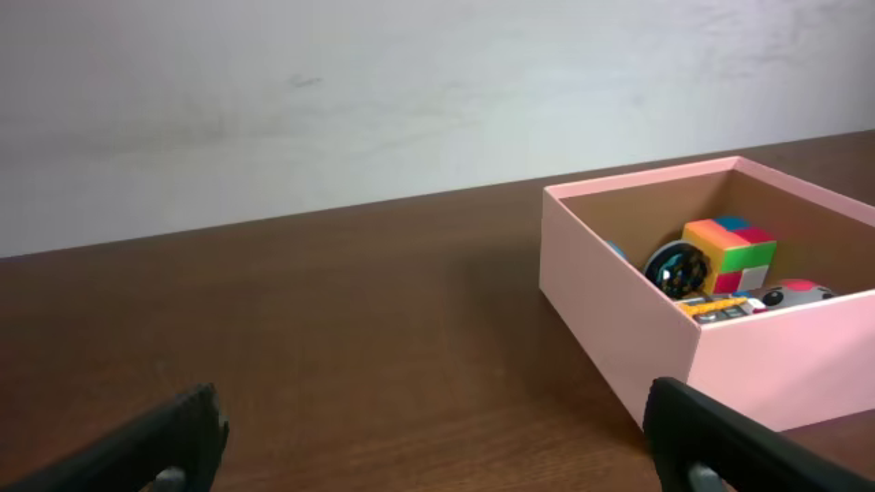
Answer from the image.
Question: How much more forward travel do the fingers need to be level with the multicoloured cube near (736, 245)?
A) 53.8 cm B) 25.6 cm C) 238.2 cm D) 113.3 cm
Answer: B

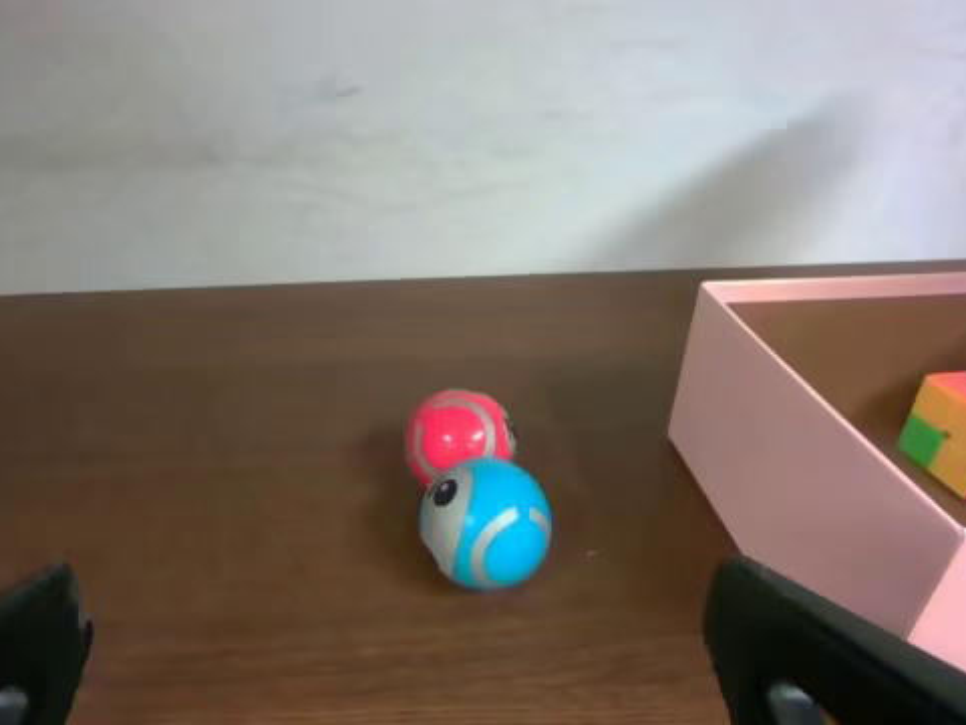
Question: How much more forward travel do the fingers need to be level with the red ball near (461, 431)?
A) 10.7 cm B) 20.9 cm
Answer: B

